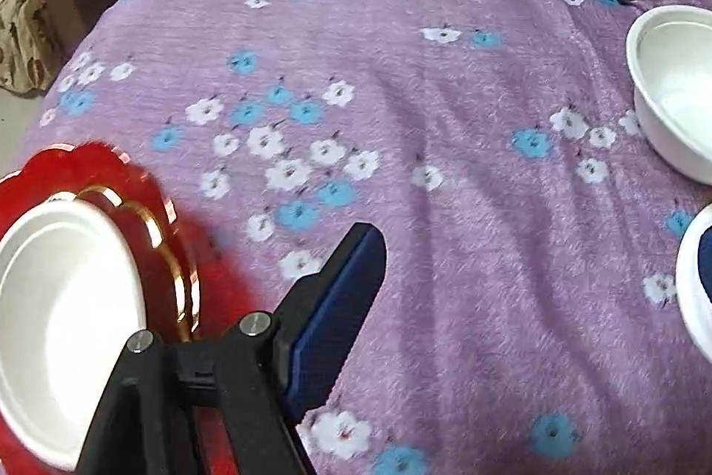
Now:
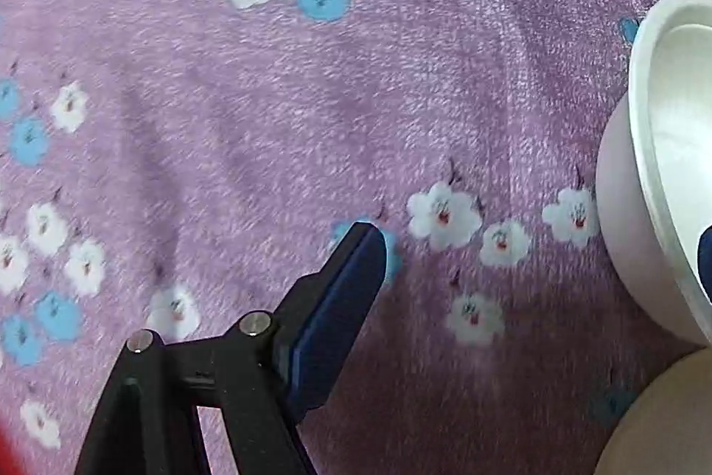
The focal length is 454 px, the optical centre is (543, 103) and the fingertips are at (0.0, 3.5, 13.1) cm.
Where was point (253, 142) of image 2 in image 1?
[463, 100]
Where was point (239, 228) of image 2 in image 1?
[462, 136]
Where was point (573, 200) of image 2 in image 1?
[633, 115]
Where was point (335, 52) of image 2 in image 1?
[499, 59]
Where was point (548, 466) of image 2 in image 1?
[647, 256]
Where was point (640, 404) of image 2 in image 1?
[697, 221]
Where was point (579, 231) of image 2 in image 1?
[640, 130]
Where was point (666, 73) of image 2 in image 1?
[666, 52]
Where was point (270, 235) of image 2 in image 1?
[480, 139]
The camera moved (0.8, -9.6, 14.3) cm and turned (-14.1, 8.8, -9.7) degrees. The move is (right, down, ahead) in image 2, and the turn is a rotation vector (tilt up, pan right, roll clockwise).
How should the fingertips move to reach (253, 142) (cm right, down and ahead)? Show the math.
Match in image 1: (463, 100)
Lens distortion: large, but it has little effect on this depth
Corrected for the turn = (463, 100) rotated by (14.1, -8.8, 9.7) degrees = (396, -37)
Parallax in y = -37 - 142 = -179 px
Pixels from centre = -37 - 103 = -140 px
Depth = (focal length × move down - pixels from centre × move ahead) / parallax = (454 × (-9.6) - (-140) × 14.3) / (-179) = (-4358.4 - (-2002)) / (-179) = -2356.4 / (-179) = 13.2 cm
Right of the camera ≈ -9.9 cm
Down from the camera ≈ 1.4 cm
From the fingertips = (right, down, depth) - fingertips = (-9.9, 1.4, 13.2) - (0.0, 3.5, 13.1) = (-9.9, -2.1, 0.1) cm
Between the fingers? no
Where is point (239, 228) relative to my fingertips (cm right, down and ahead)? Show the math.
Match in image 1: (462, 136)
Lens distortion: too large to triangulate
Estimated depth ≈ 11.4 cm
Right of the camera ≈ -9.5 cm
Down from the camera ≈ 3.9 cm
From the fingertips = (right, down, depth) - fingertips = (-9.5, 3.9, 11.4) - (0.0, 3.5, 13.1) = (-9.5, 0.4, -1.7) cm
Between the fingers? no
